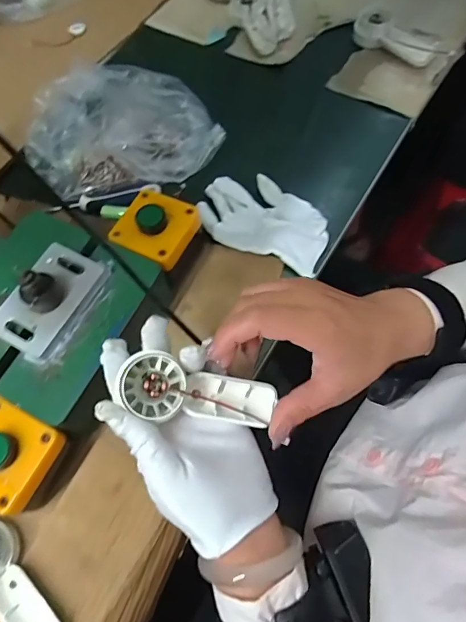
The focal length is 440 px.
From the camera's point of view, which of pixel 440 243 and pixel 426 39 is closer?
pixel 426 39

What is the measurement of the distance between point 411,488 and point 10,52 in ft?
2.355

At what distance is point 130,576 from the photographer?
35.2cm

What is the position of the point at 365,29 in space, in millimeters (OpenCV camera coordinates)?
(169, -360, 557)

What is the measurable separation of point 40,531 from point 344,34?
2.162 ft

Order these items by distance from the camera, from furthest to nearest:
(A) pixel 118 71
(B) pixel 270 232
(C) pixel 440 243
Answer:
(C) pixel 440 243 → (A) pixel 118 71 → (B) pixel 270 232

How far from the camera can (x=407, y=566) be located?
236 millimetres

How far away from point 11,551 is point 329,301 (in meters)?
0.314

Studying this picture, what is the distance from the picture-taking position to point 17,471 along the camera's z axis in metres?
0.328

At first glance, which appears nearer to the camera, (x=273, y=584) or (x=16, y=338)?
(x=273, y=584)

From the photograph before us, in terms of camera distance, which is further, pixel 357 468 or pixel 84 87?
pixel 84 87

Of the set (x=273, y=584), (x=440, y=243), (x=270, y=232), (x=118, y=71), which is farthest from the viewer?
(x=440, y=243)

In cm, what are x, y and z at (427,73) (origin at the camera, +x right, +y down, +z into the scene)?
(24.0, -29.4, 54.1)

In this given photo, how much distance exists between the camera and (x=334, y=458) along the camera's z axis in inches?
14.69

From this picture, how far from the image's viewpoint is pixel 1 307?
369 millimetres

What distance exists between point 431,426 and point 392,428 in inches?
2.17

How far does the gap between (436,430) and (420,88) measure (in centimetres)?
43.7

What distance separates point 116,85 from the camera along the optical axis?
51.4 cm

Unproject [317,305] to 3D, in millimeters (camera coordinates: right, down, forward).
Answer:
(54, -3, 278)

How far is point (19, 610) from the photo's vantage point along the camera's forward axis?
33.8 centimetres

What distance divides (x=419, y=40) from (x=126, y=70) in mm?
372

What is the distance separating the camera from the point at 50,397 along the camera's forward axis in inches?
13.68

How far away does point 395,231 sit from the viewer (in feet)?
3.775
